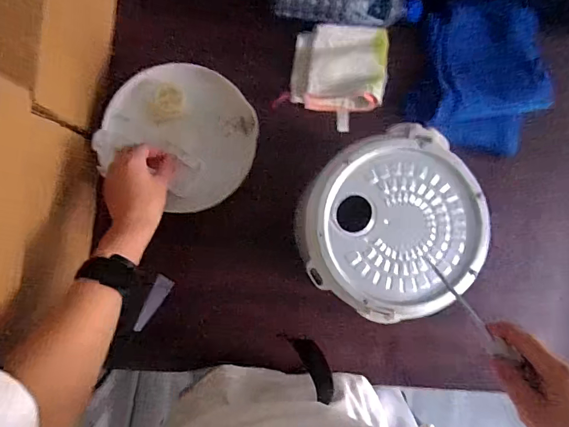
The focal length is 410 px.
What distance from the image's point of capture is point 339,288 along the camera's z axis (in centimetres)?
45.1

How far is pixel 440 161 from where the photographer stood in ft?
1.510

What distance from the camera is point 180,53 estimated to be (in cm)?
64.6

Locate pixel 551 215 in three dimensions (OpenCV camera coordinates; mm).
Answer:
(433, 3, 671)

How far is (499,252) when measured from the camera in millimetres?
691

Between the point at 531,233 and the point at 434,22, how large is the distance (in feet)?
1.225

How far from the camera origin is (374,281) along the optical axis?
1.484 ft

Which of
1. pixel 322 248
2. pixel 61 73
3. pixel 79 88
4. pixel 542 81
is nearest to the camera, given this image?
pixel 322 248

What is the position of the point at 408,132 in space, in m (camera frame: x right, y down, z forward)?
(0.138, -0.089, 0.459)

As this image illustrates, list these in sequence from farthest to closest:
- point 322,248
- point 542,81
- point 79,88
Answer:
point 542,81 > point 79,88 > point 322,248

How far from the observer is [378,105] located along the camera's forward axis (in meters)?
0.635

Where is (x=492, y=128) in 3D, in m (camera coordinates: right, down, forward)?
(0.323, -0.133, 0.643)

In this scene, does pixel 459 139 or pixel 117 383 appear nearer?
pixel 117 383

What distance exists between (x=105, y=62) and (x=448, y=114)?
0.518 meters

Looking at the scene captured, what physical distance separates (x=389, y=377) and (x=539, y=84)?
506mm

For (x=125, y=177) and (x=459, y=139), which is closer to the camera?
(x=125, y=177)

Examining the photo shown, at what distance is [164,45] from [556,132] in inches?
24.97

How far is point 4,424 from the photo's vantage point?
0.814ft

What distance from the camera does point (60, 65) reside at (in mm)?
488

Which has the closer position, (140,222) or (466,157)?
(140,222)

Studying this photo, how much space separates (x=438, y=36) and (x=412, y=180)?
0.312 metres

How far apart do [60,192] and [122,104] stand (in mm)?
150

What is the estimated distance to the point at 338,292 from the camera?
1.490ft
